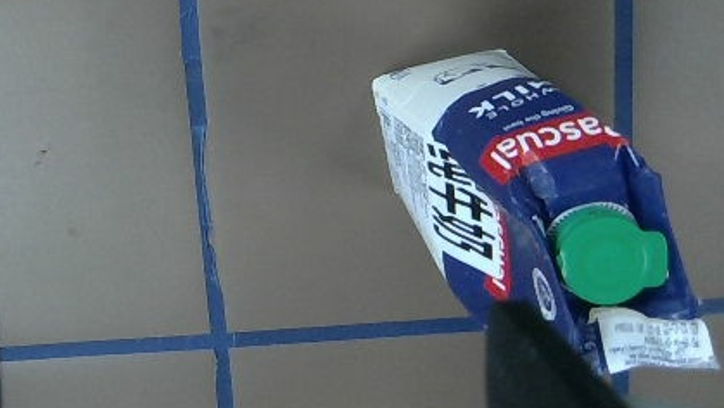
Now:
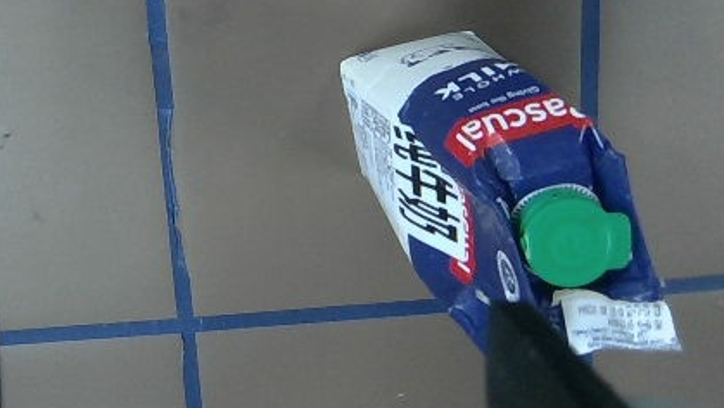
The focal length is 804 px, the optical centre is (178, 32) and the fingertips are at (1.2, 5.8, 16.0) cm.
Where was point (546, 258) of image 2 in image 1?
[583, 276]
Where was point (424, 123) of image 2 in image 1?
[458, 141]
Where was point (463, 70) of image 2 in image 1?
[497, 88]
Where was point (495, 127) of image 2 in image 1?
[529, 145]
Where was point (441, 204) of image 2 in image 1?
[476, 222]
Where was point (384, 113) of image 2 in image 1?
[417, 131]
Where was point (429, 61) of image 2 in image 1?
[462, 79]
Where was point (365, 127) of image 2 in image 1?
[398, 144]
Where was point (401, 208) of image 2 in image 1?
[435, 225]
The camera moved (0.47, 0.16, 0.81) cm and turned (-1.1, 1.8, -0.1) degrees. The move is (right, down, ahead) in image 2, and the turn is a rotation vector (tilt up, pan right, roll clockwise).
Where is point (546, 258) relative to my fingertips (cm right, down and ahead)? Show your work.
In image 1: (583, 276)
Lens distortion: small
With the camera's turn undone = (583, 276) rotated by (1.1, -1.8, 0.1) degrees = (549, 256)
Disparity in x = 549 - 546 = 3 px, too small to triangulate
Depth by eye ≈ 26.7 cm
Right of the camera = (x - centre x) * depth / focal length = (546 - 178) * 26.7 / 804 = 12.2 cm
Down from the camera = (y - centre y) * depth / focal length = (258 - 32) * 26.7 / 804 = 7.5 cm
Offset = (right, down, depth) - fingertips = (12.2, 7.5, 26.7) - (1.2, 5.8, 16.0) = (11.0, 1.7, 10.7) cm
Between the fingers? no
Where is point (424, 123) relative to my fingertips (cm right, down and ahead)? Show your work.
In image 1: (458, 141)
Lens distortion: small
With the camera's turn undone = (458, 141) rotated by (1.1, -1.8, 0.1) degrees = (429, 125)
Disparity in x = 429 - 424 = 5 px, too small to triangulate
Depth by eye ≈ 32.3 cm
Right of the camera = (x - centre x) * depth / focal length = (424 - 178) * 32.3 / 804 = 9.9 cm
Down from the camera = (y - centre y) * depth / focal length = (123 - 32) * 32.3 / 804 = 3.7 cm
Offset = (right, down, depth) - fingertips = (9.9, 3.7, 32.3) - (1.2, 5.8, 16.0) = (8.7, -2.1, 16.3) cm
Between the fingers? no
